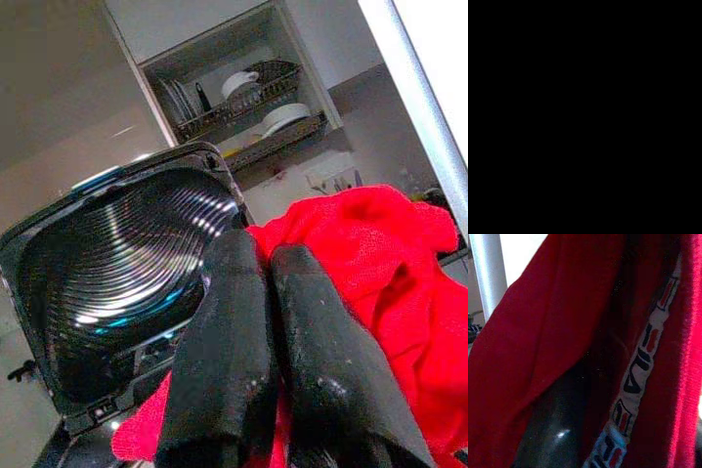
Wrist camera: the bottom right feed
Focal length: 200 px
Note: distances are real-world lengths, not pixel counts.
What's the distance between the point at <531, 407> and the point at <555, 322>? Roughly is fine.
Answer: The segment joining the point at <531, 407> and the point at <555, 322> has a length of 3 cm.
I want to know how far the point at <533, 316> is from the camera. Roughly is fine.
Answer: From the lens, the point at <533, 316> is about 8 cm away.
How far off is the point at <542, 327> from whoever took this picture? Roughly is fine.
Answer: Along the camera's viewing axis, the point at <542, 327> is 7 cm out.
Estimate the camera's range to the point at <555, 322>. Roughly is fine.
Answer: The estimated depth of the point at <555, 322> from the camera is 6 cm.
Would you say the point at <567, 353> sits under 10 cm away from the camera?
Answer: Yes
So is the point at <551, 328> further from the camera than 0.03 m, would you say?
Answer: Yes
